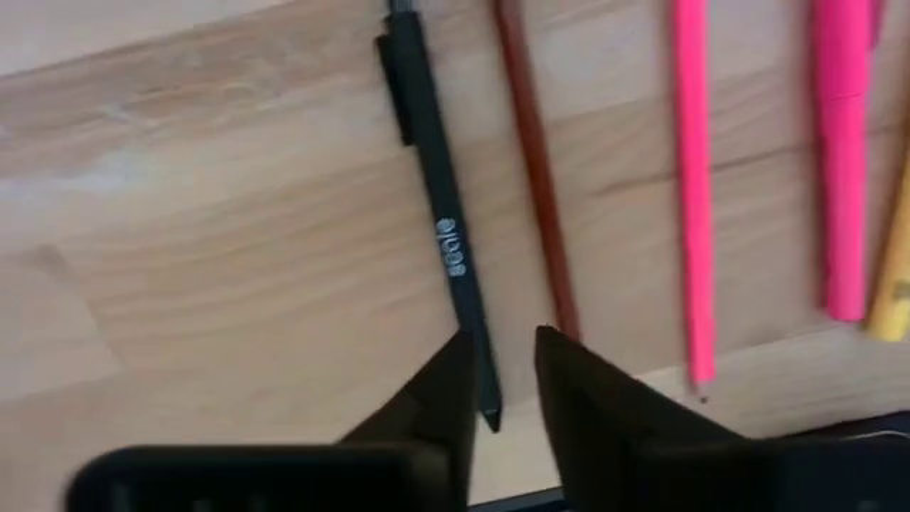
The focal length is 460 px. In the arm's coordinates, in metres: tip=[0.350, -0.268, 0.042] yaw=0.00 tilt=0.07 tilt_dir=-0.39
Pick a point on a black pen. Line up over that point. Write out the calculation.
Black pen: at (403, 47)
Going straight down, the gripper lands at: (487, 288)
Offset right in the image: about -0.022 m
Offset up in the image: about 0.066 m
Image right, in the arm's axes = (cos(yaw), sin(yaw)) = (cos(0.00), sin(0.00)) = (1.000, 0.000)
Image up, in the arm's axes = (-sin(yaw), cos(yaw)) = (0.000, 1.000)
Move = offset right * image right + offset up * image up = -0.022 * (1.000, 0.000) + 0.066 * (0.000, 1.000) = (-0.022, 0.066) m
Target = tip + move = (0.350, -0.268) + (-0.022, 0.066) = (0.328, -0.202) m
Length of the move = sqrt((-0.022)^2 + 0.066^2) = 0.070 m
Lined up before the move (within 0.02 m)? 0.070 >= 0.02, so no
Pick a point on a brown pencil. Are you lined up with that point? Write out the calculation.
Brown pencil: at (560, 293)
Going straight down, the gripper lands at: (487, 288)
Offset right in the image: about 0.022 m
Offset up in the image: about -0.001 m
Image right, in the arm's axes = (cos(yaw), sin(yaw)) = (cos(0.00), sin(0.00)) = (1.000, 0.000)
Image up, in the arm's axes = (-sin(yaw), cos(yaw)) = (0.000, 1.000)
Move = offset right * image right + offset up * image up = 0.022 * (1.000, 0.000) + (-0.001) * (0.000, 1.000) = (0.022, -0.001) m
Target = tip + move = (0.350, -0.268) + (0.022, -0.001) = (0.372, -0.269) m
Length of the move = sqrt(0.022^2 + (-0.001)^2) = 0.022 m
Lined up (within 0.02 m)? 0.022 >= 0.02, so no
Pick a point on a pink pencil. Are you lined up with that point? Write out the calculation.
Pink pencil: at (697, 307)
Going straight down, the gripper lands at: (487, 288)
Offset right in the image: about 0.063 m
Offset up in the image: about -0.005 m
Image right, in the arm's axes = (cos(yaw), sin(yaw)) = (cos(0.00), sin(0.00)) = (1.000, 0.000)
Image up, in the arm's axes = (-sin(yaw), cos(yaw)) = (0.000, 1.000)
Move = offset right * image right + offset up * image up = 0.063 * (1.000, 0.000) + (-0.005) * (0.000, 1.000) = (0.063, -0.005) m
Target = tip + move = (0.350, -0.268) + (0.063, -0.005) = (0.413, -0.273) m
Length of the move = sqrt(0.063^2 + (-0.005)^2) = 0.063 m
Lined up (within 0.02 m)? 0.063 >= 0.02, so no
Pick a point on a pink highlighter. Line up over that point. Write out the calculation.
Pink highlighter: at (845, 293)
Going straight down, the gripper lands at: (487, 288)
Offset right in the image: about 0.103 m
Offset up in the image: about 0.000 m
Image right, in the arm's axes = (cos(yaw), sin(yaw)) = (cos(0.00), sin(0.00)) = (1.000, 0.000)
Image up, in the arm's axes = (-sin(yaw), cos(yaw)) = (0.000, 1.000)
Move = offset right * image right + offset up * image up = 0.103 * (1.000, 0.000) + 0.000 * (0.000, 1.000) = (0.103, 0.000) m
Target = tip + move = (0.350, -0.268) + (0.103, 0.000) = (0.453, -0.268) m
Length of the move = sqrt(0.103^2 + 0.000^2) = 0.103 m
Lined up before the move (within 0.02 m)? 0.103 >= 0.02, so no
